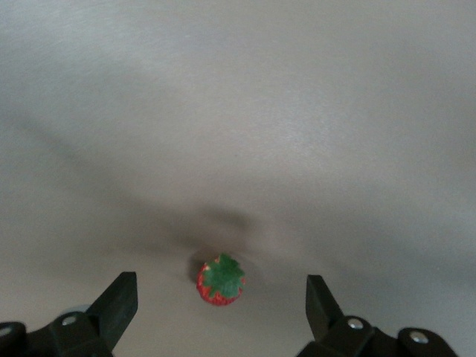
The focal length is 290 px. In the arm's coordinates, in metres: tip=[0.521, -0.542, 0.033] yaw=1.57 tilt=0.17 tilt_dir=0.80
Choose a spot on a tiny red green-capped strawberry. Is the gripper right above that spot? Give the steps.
Tiny red green-capped strawberry: pixel (221, 280)
Spot straight below the gripper: (220, 277)
Offset right in the picture ≈ 0.000 m
Offset up in the picture ≈ -0.002 m
Picture right, in the arm's axes = (cos(yaw), sin(yaw)) = (cos(1.57), sin(1.57)) = (0.001, 1.000)
Picture up, in the arm's axes = (-sin(yaw), cos(yaw)) = (-1.000, 0.001)
Move = offset right · picture right + offset up · picture up = 0.000 · (0.001, 1.000) + (-0.002) · (-1.000, 0.001) = (0.002, 0.000) m
Goal = tip + move = (0.521, -0.542) + (0.002, 0.000) = (0.523, -0.542) m
Distance to move = √(0.002² + 0.000²) = 0.002 m
Lined up (within 0.02 m)? 0.002 < 0.02, so yes
